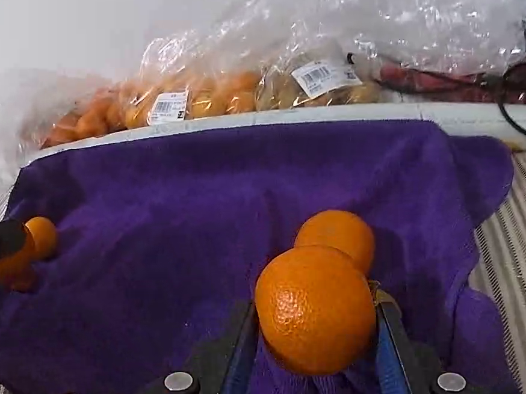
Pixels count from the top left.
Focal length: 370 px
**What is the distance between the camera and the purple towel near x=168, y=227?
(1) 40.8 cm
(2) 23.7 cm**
2

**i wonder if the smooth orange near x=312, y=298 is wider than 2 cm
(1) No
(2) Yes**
2

